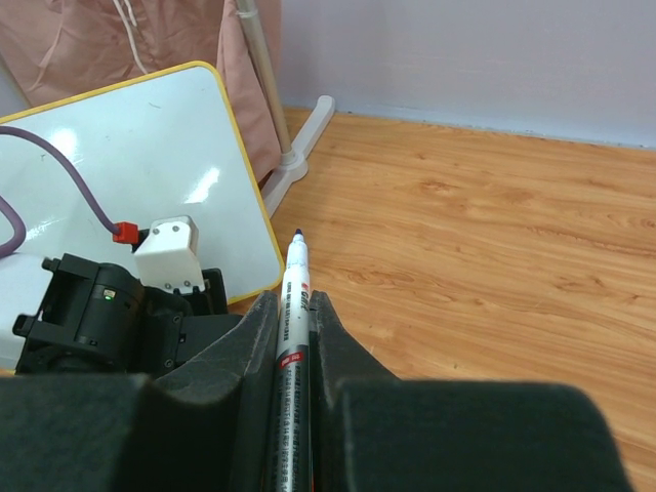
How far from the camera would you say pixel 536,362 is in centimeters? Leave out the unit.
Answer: 47.0
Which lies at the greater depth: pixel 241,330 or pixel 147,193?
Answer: pixel 147,193
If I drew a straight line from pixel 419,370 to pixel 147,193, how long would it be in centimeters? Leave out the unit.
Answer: 35.9
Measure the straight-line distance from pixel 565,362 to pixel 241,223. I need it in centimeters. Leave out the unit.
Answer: 38.1
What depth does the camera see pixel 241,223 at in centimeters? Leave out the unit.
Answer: 50.9
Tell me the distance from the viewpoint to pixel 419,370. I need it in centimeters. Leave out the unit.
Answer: 48.0
